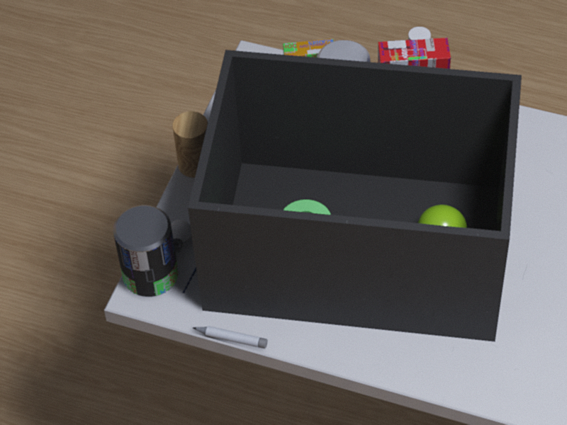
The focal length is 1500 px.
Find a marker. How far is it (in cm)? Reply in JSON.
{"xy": [233, 336], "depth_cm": 191.4}
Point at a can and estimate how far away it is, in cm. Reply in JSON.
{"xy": [146, 251], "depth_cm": 188.5}
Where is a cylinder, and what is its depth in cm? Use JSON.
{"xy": [189, 140], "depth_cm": 202.6}
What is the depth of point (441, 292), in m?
1.840
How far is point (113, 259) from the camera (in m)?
2.840
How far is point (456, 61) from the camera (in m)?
3.119
